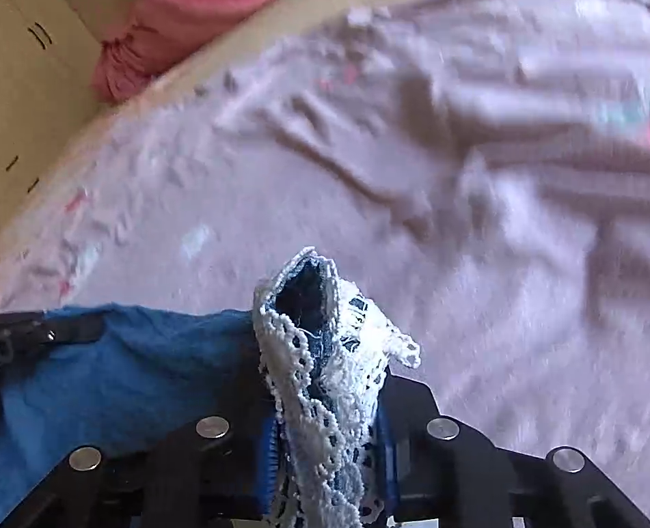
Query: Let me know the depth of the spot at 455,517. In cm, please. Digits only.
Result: 5.6
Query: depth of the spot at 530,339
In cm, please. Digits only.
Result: 16.1
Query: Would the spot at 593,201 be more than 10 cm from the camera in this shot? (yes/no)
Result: yes
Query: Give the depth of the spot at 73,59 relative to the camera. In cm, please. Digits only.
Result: 236.0
